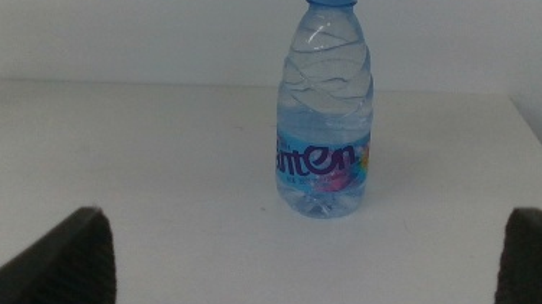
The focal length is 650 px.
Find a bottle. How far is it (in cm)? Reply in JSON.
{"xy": [326, 85], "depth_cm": 42.8}
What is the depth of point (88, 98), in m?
0.641
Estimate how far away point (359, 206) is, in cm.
47.5
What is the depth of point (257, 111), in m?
0.623
